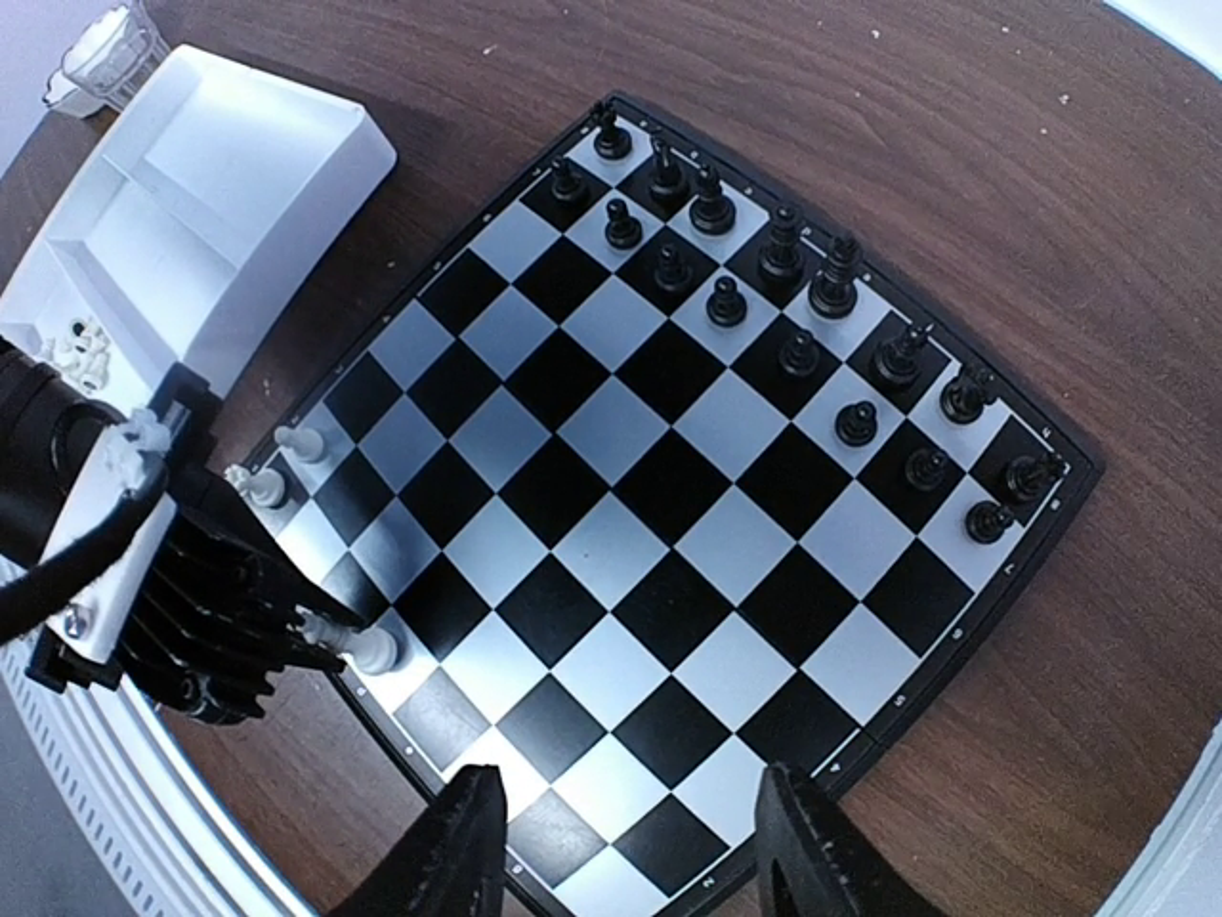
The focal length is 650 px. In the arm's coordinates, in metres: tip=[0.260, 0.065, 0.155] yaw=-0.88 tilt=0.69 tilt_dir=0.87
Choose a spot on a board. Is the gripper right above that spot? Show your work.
Board: at (655, 591)
Going straight down, the gripper lands at: (686, 703)
Offset right in the image: about -0.010 m
Offset up in the image: about 0.041 m
Image right, in the arm's axes = (cos(yaw), sin(yaw)) = (cos(-0.88), sin(-0.88)) = (0.637, -0.771)
Image up, in the arm's axes = (-sin(yaw), cos(yaw)) = (0.771, 0.637)
Move = offset right * image right + offset up * image up = -0.010 * (0.637, -0.771) + 0.041 * (0.771, 0.637) = (0.025, 0.034) m
Target = tip + move = (0.260, 0.065) + (0.025, 0.034) = (0.285, 0.099) m
Length of the move = sqrt(0.025^2 + 0.034^2) = 0.042 m
Lined up (within 0.02 m)? 0.042 >= 0.02, so no
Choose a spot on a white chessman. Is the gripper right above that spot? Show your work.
White chessman: at (264, 488)
Going straight down, the gripper lands at: (686, 703)
Offset right in the image: about -0.184 m
Offset up in the image: about 0.086 m
Image right, in the arm's axes = (cos(yaw), sin(yaw)) = (cos(-0.88), sin(-0.88)) = (0.637, -0.771)
Image up, in the arm's axes = (-sin(yaw), cos(yaw)) = (0.771, 0.637)
Move = offset right * image right + offset up * image up = -0.184 * (0.637, -0.771) + 0.086 * (0.771, 0.637) = (-0.051, 0.197) m
Target = tip + move = (0.260, 0.065) + (-0.051, 0.197) = (0.209, 0.262) m
Length of the move = sqrt((-0.051)^2 + 0.197^2) = 0.203 m
Lined up (within 0.02 m)? 0.203 >= 0.02, so no
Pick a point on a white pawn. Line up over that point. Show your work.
White pawn: at (302, 444)
Going straight down, the gripper lands at: (686, 703)
Offset right in the image: about -0.160 m
Offset up in the image: about 0.103 m
Image right, in the arm's axes = (cos(yaw), sin(yaw)) = (cos(-0.88), sin(-0.88)) = (0.637, -0.771)
Image up, in the arm's axes = (-sin(yaw), cos(yaw)) = (0.771, 0.637)
Move = offset right * image right + offset up * image up = -0.160 * (0.637, -0.771) + 0.103 * (0.771, 0.637) = (-0.023, 0.189) m
Target = tip + move = (0.260, 0.065) + (-0.023, 0.189) = (0.237, 0.254) m
Length of the move = sqrt((-0.023)^2 + 0.189^2) = 0.190 m
Already lined up (within 0.02 m)? 0.190 >= 0.02, so no
